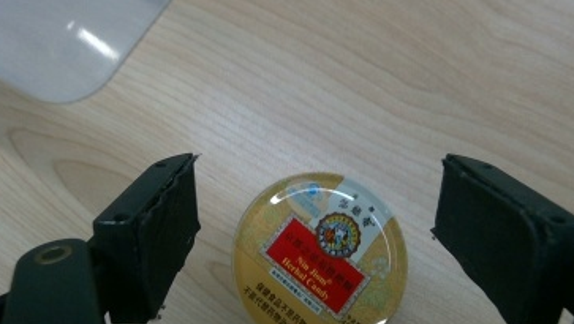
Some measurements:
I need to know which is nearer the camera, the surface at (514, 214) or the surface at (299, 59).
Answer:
The surface at (514, 214)
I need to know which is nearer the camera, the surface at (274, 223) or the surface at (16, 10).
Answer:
The surface at (274, 223)
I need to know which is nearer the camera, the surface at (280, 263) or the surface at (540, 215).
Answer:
The surface at (540, 215)
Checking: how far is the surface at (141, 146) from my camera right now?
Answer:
16.7 centimetres
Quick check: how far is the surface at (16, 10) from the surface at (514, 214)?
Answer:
23.5 centimetres
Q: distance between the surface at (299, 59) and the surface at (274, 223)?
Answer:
9.1 centimetres
